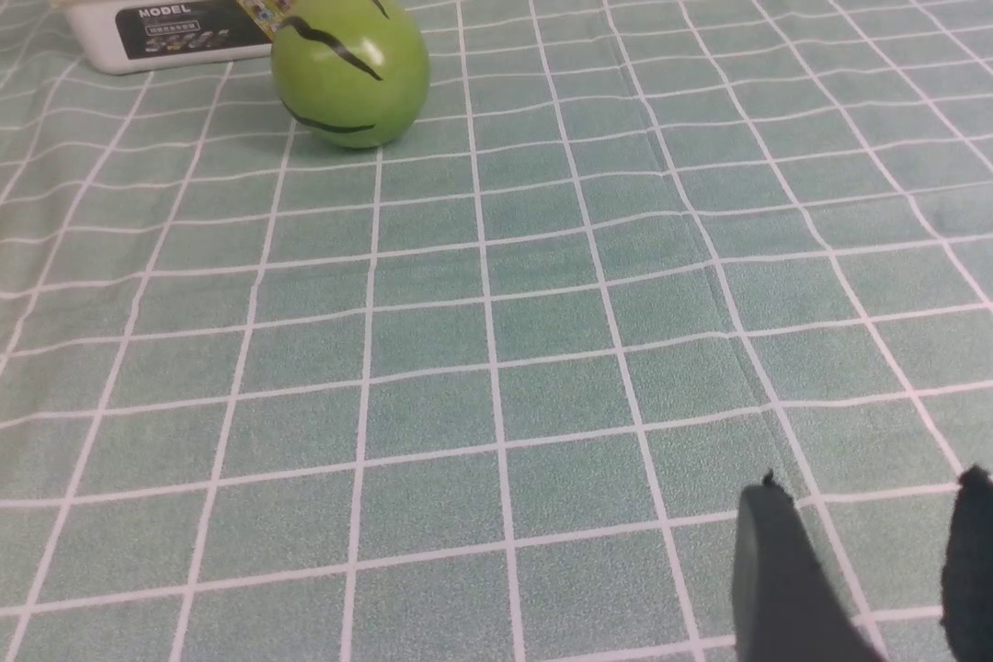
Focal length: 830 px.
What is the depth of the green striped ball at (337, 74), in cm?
40.2
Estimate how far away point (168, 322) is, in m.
0.350
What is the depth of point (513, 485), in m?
0.276
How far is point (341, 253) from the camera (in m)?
0.378
